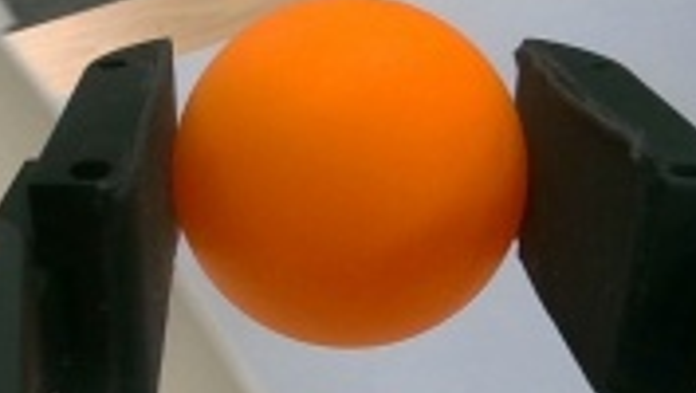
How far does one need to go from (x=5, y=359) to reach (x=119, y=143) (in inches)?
1.13

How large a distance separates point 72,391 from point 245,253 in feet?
0.084

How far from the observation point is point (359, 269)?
97mm

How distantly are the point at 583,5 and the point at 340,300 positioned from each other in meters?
0.487

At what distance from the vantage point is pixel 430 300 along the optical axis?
10.1 centimetres

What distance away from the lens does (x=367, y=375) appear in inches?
13.29

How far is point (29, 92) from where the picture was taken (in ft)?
0.741

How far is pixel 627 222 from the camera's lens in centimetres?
8.4

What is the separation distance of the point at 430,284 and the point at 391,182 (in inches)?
0.54

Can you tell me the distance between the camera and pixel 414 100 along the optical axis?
0.096 m

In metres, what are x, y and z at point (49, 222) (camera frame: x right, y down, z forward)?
(-0.028, 0.002, 0.077)

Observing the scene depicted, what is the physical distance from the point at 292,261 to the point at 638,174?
38 millimetres

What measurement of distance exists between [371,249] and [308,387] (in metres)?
0.246

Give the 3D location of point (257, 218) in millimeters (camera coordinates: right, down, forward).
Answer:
(-10, 2, 97)

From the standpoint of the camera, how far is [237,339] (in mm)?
345

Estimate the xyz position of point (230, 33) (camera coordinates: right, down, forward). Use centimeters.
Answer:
(-7.6, -10.3, 53.7)

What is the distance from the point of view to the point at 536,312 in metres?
0.368

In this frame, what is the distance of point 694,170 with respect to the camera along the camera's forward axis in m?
0.082
